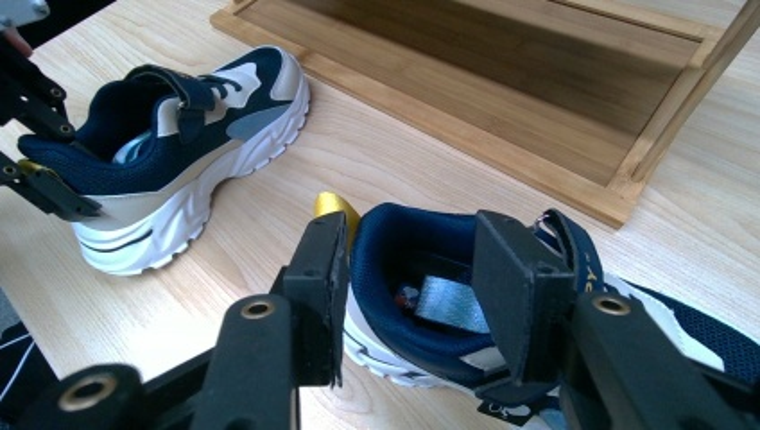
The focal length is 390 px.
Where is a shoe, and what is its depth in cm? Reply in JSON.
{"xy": [180, 131], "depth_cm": 25.6}
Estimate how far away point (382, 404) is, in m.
0.223
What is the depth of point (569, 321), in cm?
7.2
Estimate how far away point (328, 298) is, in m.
0.076
